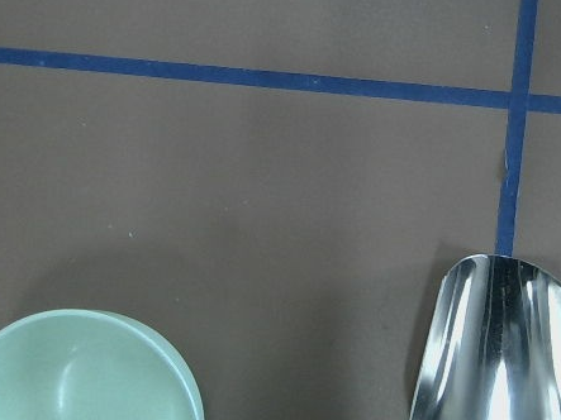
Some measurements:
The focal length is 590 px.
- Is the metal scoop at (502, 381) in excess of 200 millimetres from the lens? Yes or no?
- yes
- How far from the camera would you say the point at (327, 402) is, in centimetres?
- Roughly 34.8 centimetres.
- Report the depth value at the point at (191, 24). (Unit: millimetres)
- Looks like 354 millimetres.
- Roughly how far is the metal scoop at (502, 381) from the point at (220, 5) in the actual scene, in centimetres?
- That's roughly 27.0 centimetres.
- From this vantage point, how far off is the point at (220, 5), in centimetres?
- Somewhere near 35.1 centimetres.
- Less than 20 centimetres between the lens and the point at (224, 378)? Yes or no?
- no
